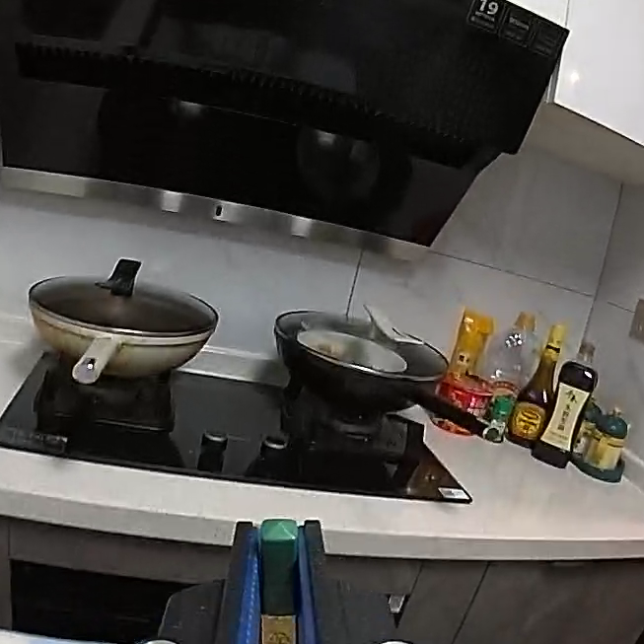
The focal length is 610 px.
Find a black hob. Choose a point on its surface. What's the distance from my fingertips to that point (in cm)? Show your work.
Where the fingertips would meet: at (276, 537), depth ≈ 13.1 cm
Black hob: at (179, 422), depth ≈ 100.9 cm
Forward = object depth − fingertip depth = 100.9 − 13.1 = 87.8 cm
Right of the fingertips ≈ -16.3 cm
Down from the fingertips ≈ 3.7 cm
Total distance = √(forward² + right² + down²) = √(87.8² + (-16.3)² + 3.7²) = 89.4 cm
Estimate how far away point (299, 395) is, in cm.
112.5
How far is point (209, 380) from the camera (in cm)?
123.8
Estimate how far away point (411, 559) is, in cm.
85.2
